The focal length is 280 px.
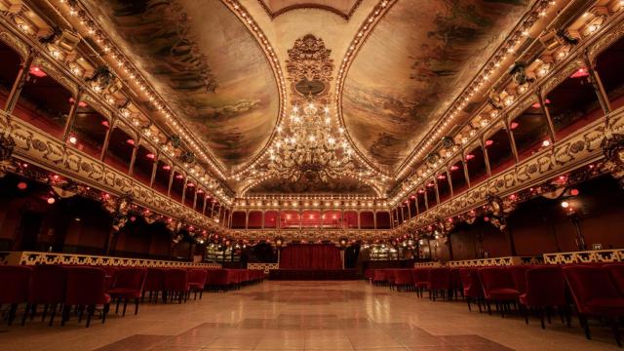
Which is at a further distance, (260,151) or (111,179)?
(260,151)

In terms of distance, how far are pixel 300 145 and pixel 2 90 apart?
385 inches

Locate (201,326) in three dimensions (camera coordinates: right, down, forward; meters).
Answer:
(-1.61, 2.20, 4.09)

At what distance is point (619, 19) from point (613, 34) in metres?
0.28

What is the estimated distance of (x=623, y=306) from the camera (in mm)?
3205

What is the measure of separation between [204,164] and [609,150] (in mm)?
18583

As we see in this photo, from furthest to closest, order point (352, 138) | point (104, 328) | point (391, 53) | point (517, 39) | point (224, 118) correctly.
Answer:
point (352, 138) > point (224, 118) > point (391, 53) > point (517, 39) > point (104, 328)

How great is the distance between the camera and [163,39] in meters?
10.0

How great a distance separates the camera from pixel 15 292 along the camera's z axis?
421 cm

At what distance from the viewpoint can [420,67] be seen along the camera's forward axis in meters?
11.8

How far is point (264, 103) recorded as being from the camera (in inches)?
634

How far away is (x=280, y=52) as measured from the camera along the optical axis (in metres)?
13.9

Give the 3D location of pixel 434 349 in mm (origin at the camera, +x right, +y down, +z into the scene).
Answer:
(1270, 1807, 2916)

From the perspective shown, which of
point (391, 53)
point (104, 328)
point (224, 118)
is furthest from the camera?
point (224, 118)

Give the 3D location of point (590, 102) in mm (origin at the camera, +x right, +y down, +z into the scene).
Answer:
(9182, -2396, 9266)

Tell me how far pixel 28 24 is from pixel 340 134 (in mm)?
14559

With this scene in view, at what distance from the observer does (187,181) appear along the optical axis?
1739cm

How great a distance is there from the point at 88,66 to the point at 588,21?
14.3m

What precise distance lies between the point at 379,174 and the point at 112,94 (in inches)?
686

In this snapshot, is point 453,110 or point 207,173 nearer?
point 453,110

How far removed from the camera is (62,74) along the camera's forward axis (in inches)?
320

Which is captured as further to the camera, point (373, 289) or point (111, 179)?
point (373, 289)

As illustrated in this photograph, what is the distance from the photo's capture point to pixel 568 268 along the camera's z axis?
143 inches
